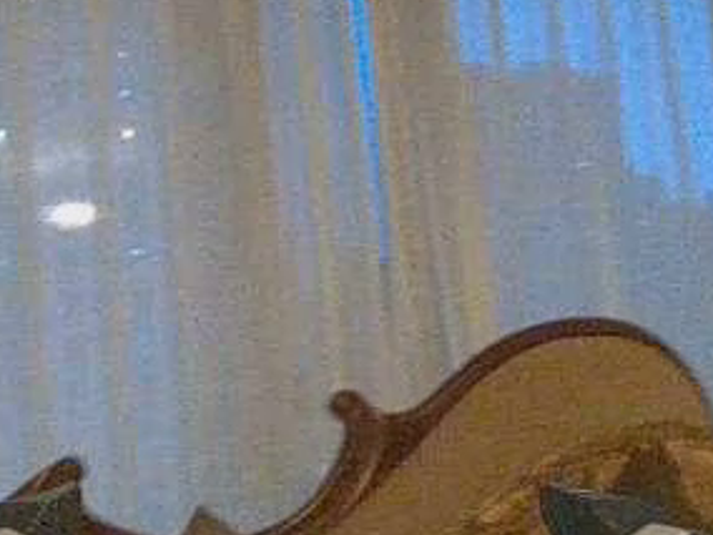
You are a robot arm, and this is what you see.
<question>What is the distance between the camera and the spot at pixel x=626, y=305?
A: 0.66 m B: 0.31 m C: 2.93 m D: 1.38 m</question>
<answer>C: 2.93 m</answer>
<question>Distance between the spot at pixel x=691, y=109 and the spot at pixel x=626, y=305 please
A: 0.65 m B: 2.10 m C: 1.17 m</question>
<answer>A: 0.65 m</answer>
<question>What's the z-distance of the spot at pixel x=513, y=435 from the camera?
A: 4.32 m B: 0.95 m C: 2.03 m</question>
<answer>C: 2.03 m</answer>
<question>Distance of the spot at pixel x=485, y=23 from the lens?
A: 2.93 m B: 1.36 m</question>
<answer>A: 2.93 m</answer>
